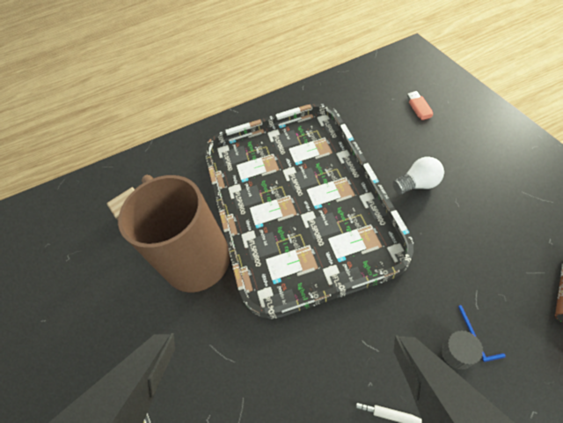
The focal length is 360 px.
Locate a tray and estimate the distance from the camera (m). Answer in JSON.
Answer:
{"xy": [303, 211], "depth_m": 0.393}

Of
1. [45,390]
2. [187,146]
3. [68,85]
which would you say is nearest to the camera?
[45,390]

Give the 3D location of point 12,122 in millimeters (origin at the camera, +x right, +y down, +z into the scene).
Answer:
(-1177, -391, 1590)

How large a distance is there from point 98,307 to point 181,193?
0.487 ft

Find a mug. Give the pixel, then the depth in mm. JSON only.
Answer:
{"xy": [165, 219], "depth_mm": 362}

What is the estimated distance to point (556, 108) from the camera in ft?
4.083

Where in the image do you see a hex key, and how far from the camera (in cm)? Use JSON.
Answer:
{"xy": [471, 330], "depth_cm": 30.7}

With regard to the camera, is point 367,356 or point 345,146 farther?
point 345,146

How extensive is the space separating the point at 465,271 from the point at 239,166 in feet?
0.880

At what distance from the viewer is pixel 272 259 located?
1.203 feet

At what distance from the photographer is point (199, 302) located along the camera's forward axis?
35.4 centimetres

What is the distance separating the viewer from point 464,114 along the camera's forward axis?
445mm

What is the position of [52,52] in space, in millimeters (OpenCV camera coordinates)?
(-1181, -818, 1871)

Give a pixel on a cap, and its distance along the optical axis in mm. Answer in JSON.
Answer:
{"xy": [462, 350], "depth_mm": 282}

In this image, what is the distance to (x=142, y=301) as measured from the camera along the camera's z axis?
1.189 feet

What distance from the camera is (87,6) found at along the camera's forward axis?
210.4 cm

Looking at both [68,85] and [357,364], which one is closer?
[357,364]

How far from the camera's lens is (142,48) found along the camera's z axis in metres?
1.782

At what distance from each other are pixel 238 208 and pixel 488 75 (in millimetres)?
1377

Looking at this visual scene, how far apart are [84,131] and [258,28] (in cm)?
92.6

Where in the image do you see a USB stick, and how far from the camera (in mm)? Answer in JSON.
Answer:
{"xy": [420, 106], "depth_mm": 452}

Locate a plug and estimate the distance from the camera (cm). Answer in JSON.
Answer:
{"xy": [390, 414], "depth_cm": 27.8}

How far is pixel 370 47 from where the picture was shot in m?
1.561
